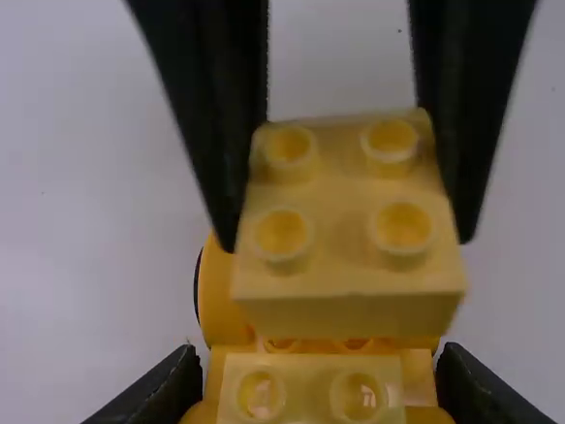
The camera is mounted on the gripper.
To aim the arm at the yellow lego build seen at (326, 314), jog it 0.002 m right and 0.035 m up.
To line the gripper up with the paler yellow block seen at (347, 251), it should move 0.005 m right and 0.045 m up.
